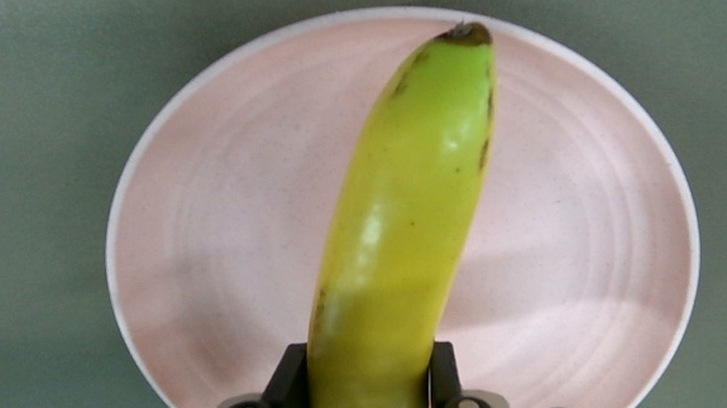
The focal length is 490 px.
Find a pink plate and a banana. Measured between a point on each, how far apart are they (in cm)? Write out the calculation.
Pink plate: pixel (568, 311), depth ~ 19.1 cm
Banana: pixel (416, 169), depth ~ 11.5 cm
Offset across the image ~ 8.1 cm
Depth offset = 19.1 - 11.5 = 7.6 cm
Straight-line distance = sqrt(offset across the image**2 + depth offset**2) = sqrt(8.1**2 + 7.6**2) = 11.1 cm
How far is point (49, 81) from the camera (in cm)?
16.3
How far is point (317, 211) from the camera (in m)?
0.178
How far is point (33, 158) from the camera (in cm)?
17.5
